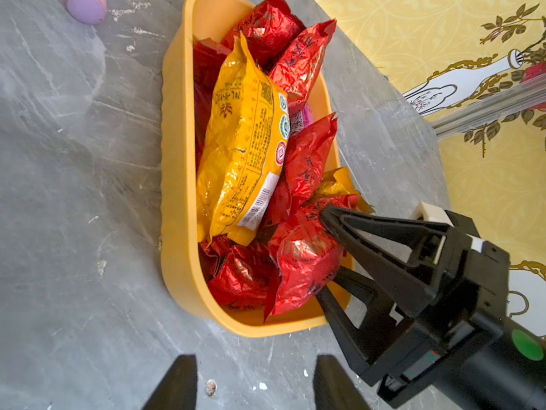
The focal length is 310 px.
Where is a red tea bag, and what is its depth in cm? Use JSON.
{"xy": [295, 71], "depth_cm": 24.6}
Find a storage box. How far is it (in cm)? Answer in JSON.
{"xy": [214, 10], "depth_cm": 25.3}
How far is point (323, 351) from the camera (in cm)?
31.1
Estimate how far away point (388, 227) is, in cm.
20.2
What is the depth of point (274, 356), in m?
0.27
